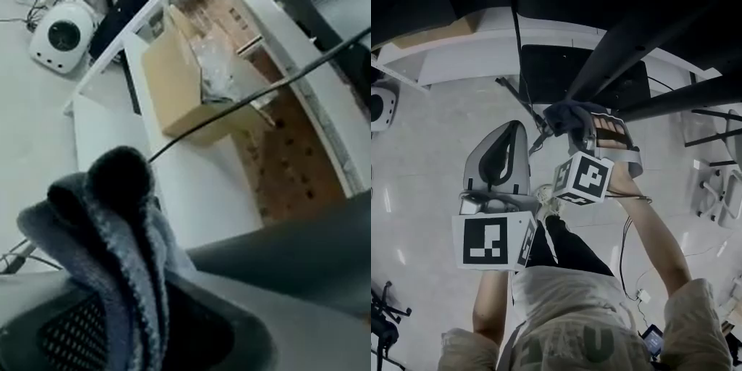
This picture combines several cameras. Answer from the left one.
<question>Say the depth of the point at (212, 148). Round it.</question>
<answer>0.86 m</answer>
<question>Say the depth of the point at (39, 148). Round it.</question>
<answer>0.89 m</answer>
<question>Say the depth of the point at (259, 49). Round it.</question>
<answer>1.05 m</answer>
<question>Say the depth of the point at (212, 231). Round it.</question>
<answer>0.63 m</answer>
<question>Say the depth of the point at (221, 312). Round it.</question>
<answer>0.07 m</answer>
<question>Say the depth of the point at (83, 133). Round it.</question>
<answer>0.93 m</answer>
<question>If I'm looking through this camera, how far away is the point at (179, 98)? Round it.</question>
<answer>0.55 m</answer>
<question>Roughly how far is the point at (39, 148) from the point at (212, 231) in the actual scene? Round it.</question>
<answer>0.88 m</answer>
